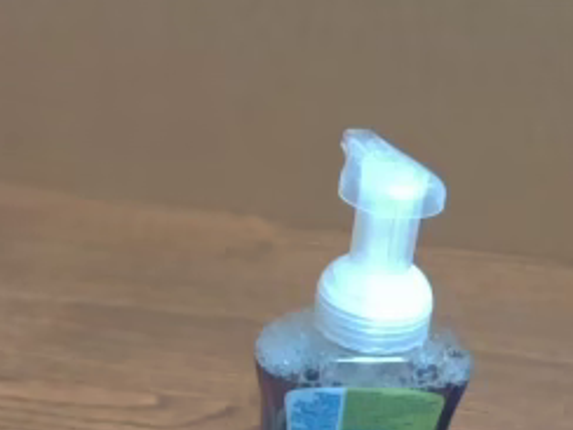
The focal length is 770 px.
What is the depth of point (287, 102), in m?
0.562
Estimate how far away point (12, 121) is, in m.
0.572
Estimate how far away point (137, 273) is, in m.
0.508
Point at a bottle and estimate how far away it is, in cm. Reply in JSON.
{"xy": [362, 372], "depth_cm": 26.5}
